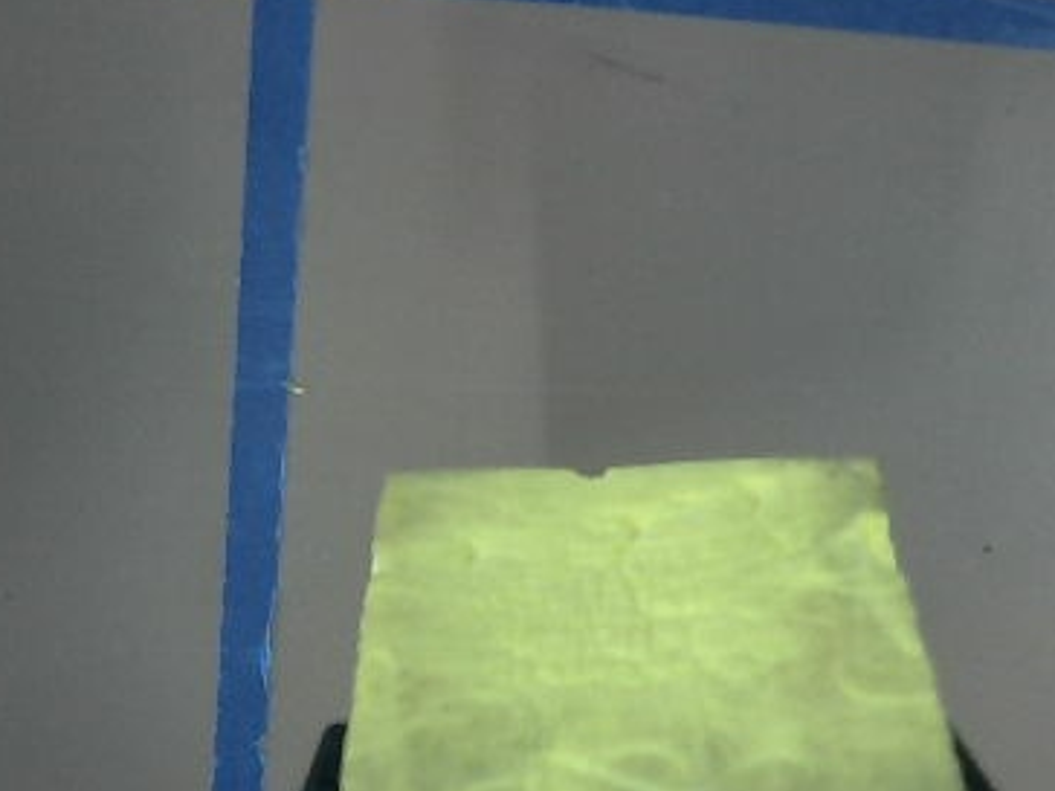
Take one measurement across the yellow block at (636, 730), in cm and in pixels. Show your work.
True size ≈ 5.8 cm
Opposite edges: (352, 730), (946, 730)
Size in the image = 946 - 352 = 594 px
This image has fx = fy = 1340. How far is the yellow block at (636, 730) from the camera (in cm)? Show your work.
Distance = focal length * true size / size in the image = 1340 * 5.8 / 594 = 13.1 cm
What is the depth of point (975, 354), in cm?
26.5
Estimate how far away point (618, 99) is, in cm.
23.4
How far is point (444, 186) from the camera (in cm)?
23.3
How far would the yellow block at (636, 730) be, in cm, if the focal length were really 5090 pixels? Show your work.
Distance = focal length * true size / size in the image = 5090 * 5.8 / 594 = 49.7 cm
